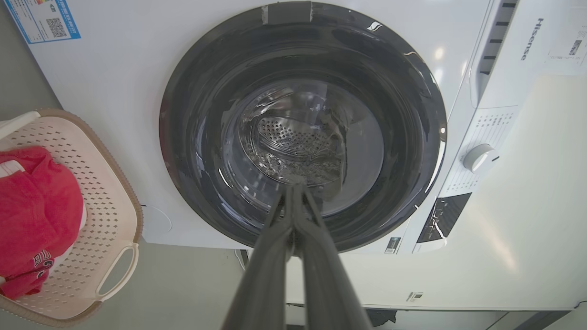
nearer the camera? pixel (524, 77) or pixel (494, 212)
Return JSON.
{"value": "pixel (524, 77)"}
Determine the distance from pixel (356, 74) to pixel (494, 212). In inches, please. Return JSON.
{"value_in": 20.9}
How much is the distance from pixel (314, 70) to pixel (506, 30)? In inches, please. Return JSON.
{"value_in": 10.3}
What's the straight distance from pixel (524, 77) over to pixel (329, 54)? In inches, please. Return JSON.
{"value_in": 11.6}
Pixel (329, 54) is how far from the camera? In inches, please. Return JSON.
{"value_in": 12.1}
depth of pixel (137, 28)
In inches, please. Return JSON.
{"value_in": 12.6}
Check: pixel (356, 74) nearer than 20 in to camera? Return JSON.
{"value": true}
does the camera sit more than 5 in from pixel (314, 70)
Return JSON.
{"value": true}
